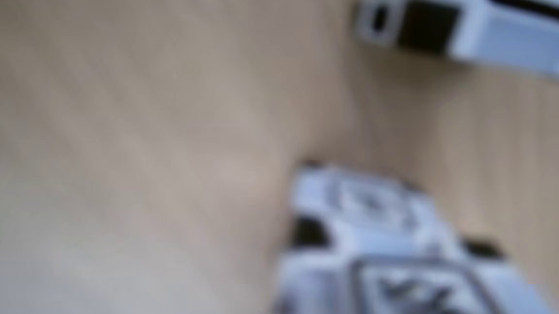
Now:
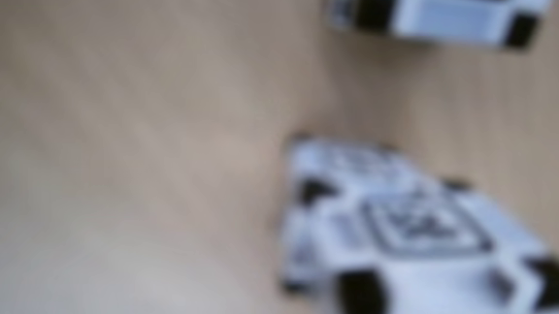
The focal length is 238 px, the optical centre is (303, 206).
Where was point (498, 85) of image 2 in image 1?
[537, 120]
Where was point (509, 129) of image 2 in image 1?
[544, 167]
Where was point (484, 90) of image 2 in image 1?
[521, 124]
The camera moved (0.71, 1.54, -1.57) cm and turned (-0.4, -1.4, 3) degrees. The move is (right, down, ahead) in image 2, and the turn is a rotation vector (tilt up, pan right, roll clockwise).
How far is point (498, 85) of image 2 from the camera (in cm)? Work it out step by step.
In image 1: (537, 120)
Lens distortion: small
Corrected for the turn = (537, 120) rotated by (0.4, 1.4, -3) degrees = (544, 103)
Shift in x = 544 − 498 = 46 px
Pixels from centre = 544 − 303 = 241 px
Depth = (focal length × move right − pixels from centre × move ahead) ÷ shift = (238 × 0.71 − 241 × (-1.57)) ÷ 46 = (168.98 − (-378.37)) ÷ 46 = 547.35 ÷ 46 = 11.9 cm
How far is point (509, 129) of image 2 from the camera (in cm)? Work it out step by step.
In image 1: (544, 167)
Lens distortion: small
Corrected for the turn = (544, 167) rotated by (0.4, 1.4, -3) degrees = (554, 151)
Shift in x = 554 − 509 = 45 px
Pixels from centre = 554 − 303 = 251 px
Depth = (focal length × move right − pixels from centre × move ahead) ÷ shift = (238 × 0.71 − 251 × (-1.57)) ÷ 45 = (168.98 − (-394.07)) ÷ 45 = 563.05 ÷ 45 = 12.5 cm
